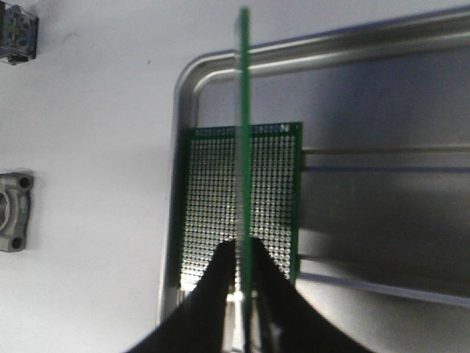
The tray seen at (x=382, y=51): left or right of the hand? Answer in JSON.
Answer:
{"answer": "right"}
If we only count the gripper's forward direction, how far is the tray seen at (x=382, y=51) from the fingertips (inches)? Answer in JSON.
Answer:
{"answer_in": 1.7}
